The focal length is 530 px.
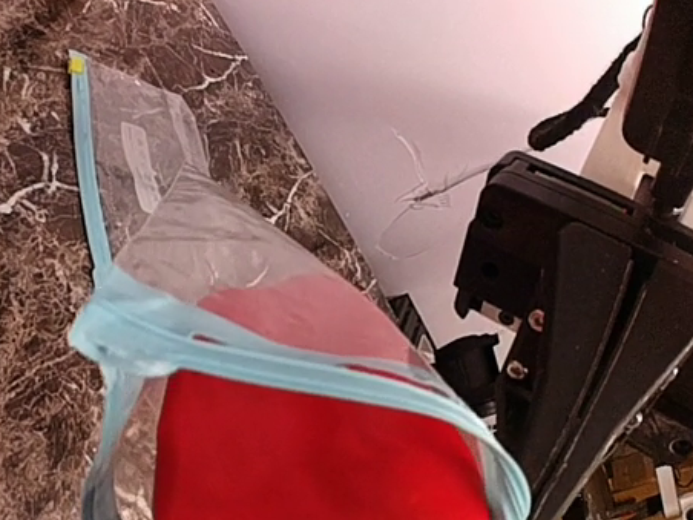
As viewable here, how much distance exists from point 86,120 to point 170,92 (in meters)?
0.127

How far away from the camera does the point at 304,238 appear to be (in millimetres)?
584

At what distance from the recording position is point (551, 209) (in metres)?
0.133

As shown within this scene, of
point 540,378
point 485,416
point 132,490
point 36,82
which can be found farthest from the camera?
point 485,416

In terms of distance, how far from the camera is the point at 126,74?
1.371 ft

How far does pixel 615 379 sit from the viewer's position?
10.3 cm

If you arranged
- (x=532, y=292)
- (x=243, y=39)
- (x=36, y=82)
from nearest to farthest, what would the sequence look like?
(x=532, y=292) → (x=36, y=82) → (x=243, y=39)

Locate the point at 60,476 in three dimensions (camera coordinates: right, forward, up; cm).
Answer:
(-15.4, 23.8, -11.6)

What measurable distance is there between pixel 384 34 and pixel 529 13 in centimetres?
19.5

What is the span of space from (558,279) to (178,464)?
93 mm

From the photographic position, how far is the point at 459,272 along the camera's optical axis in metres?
0.170

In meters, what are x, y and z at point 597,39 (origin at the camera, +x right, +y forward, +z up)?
(0.326, 0.591, 0.287)

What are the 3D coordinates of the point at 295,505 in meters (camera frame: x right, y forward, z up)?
(-0.008, 0.084, -0.042)

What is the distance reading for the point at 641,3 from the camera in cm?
55.7

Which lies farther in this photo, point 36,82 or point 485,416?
point 485,416

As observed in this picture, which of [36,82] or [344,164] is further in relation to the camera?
[344,164]

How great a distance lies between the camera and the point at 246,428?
9.2cm

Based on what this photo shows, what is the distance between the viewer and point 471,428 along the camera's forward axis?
0.302 feet

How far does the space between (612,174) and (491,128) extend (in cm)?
56.6

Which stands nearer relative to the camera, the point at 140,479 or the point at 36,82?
the point at 140,479

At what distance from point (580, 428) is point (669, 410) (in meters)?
0.066

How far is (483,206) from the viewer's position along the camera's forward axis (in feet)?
0.474

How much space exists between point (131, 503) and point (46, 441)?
0.063 meters
